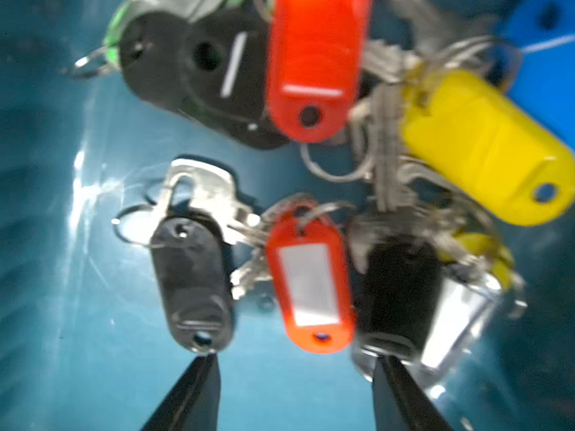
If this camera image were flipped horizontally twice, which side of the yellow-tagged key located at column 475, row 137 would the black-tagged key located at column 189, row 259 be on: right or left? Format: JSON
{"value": "left"}
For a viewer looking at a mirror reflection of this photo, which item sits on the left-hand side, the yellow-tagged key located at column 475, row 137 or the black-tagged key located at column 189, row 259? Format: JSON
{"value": "the yellow-tagged key"}
